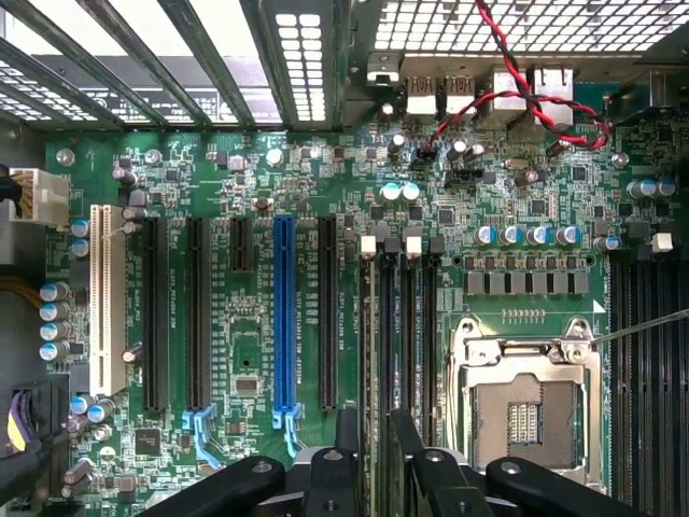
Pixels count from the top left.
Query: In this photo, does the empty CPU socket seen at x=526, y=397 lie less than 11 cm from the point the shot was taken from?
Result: No.
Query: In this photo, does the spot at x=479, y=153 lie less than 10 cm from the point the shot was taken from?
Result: No.
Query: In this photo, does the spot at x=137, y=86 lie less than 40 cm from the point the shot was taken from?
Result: Yes.
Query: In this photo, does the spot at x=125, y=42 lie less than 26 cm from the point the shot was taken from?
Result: Yes.
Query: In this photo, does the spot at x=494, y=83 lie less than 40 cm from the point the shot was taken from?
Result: Yes.
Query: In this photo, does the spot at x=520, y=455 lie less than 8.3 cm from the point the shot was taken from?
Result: No.
